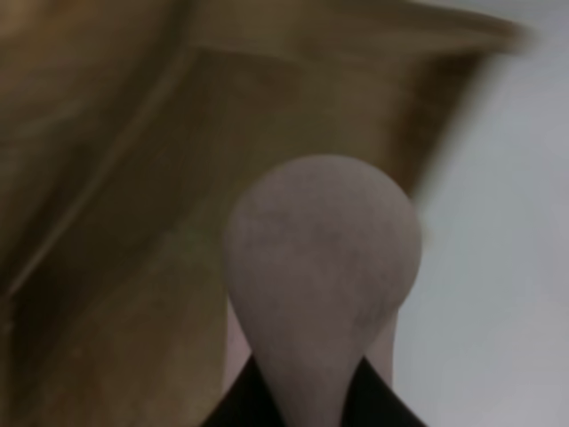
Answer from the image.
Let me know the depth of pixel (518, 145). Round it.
34 centimetres
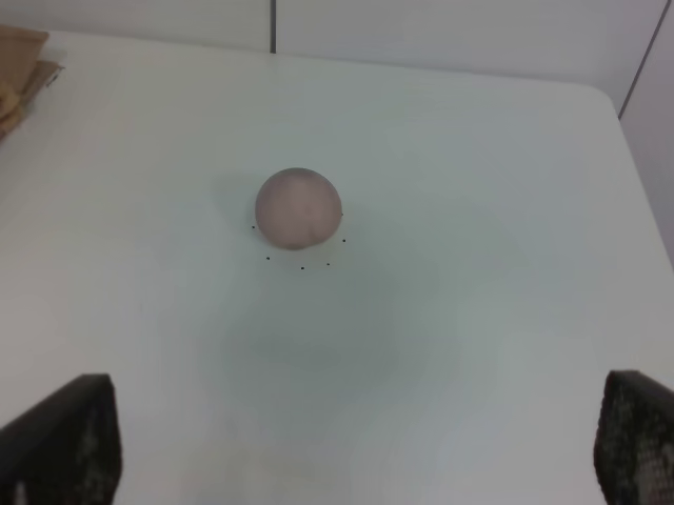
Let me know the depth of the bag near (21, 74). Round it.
60 centimetres
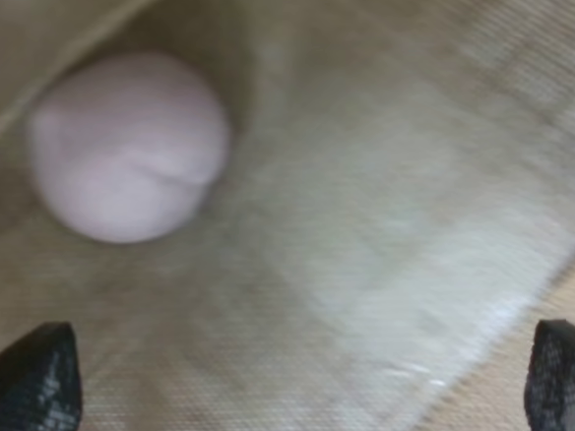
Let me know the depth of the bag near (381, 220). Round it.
24 centimetres
